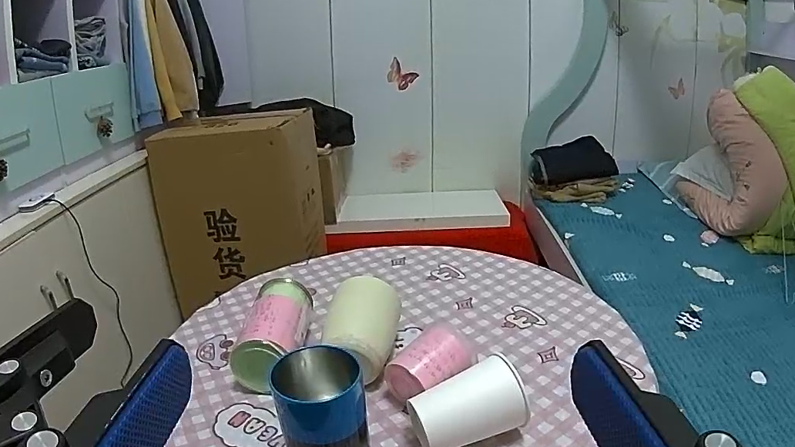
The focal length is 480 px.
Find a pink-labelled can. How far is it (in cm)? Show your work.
Position in the image: (440, 351)
Opposite edges: (387, 381), (465, 338)
Span in pixels = √((465 - 387)² + (381 - 338)²) = 89 px
True span ≈ 8.4 cm
Depth = focal length · true span / span in pixels = 480 · 8.4 / 89 = 45.3 cm
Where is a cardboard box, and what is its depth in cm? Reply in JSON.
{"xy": [234, 185], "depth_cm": 127.0}
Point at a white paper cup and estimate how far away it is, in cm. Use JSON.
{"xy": [478, 404], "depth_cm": 35.5}
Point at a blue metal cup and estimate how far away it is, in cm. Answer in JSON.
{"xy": [316, 383], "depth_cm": 32.2}
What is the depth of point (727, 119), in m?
1.317
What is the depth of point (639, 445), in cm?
7.9
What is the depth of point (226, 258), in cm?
135.7
